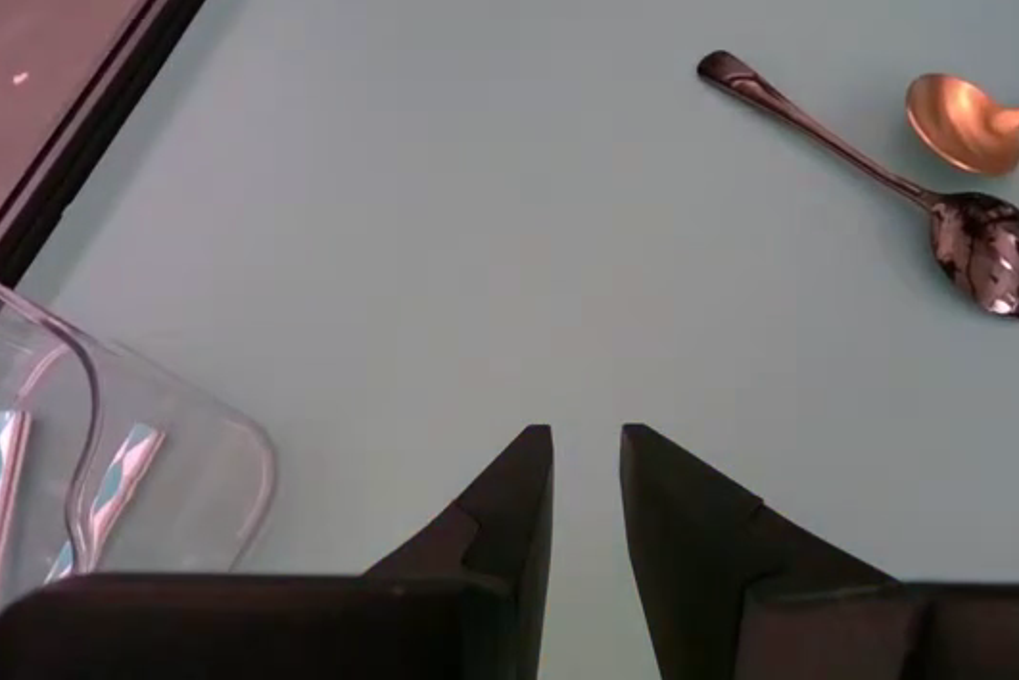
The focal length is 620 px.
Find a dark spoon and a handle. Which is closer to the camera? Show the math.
Dark spoon: at (987, 239), depth ~ 22.8 cm
Handle: at (722, 68), depth ~ 27.5 cm
Depths: 22.8 < 27.5
Answer: dark spoon
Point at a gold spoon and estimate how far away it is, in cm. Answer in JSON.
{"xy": [966, 125], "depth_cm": 23.4}
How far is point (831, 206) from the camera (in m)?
0.25
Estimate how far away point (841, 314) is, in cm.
23.8
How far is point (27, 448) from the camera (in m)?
0.28
